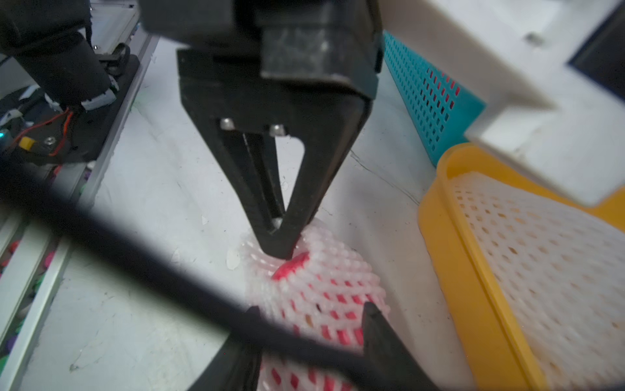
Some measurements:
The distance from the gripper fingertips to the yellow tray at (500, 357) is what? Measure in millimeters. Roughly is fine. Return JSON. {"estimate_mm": 118}
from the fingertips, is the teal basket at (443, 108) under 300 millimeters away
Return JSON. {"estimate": true}
